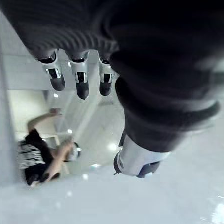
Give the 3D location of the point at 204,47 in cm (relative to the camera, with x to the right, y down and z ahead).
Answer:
(2.7, -1.9, 4.7)

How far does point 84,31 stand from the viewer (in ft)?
0.21

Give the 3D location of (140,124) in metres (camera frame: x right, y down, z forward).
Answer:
(0.014, 0.007, 0.076)

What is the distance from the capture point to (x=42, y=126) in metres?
0.20

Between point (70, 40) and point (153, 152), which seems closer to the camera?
point (70, 40)

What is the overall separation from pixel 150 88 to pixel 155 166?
3.15 inches

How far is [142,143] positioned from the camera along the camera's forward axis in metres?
0.09

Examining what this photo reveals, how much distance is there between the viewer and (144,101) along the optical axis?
0.222ft

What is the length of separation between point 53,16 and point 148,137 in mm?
72

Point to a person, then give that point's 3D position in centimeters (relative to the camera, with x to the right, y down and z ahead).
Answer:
[34, 158], at (-9.0, 5.4, 16.6)

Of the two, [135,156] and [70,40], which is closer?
[70,40]

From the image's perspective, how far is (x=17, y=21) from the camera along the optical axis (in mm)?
64

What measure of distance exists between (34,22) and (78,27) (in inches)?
0.76

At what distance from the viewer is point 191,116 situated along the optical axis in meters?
0.07

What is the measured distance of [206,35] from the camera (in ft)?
0.14

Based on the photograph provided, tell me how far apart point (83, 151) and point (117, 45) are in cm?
17.3

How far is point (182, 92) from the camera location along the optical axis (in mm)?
56

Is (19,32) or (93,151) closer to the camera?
(19,32)
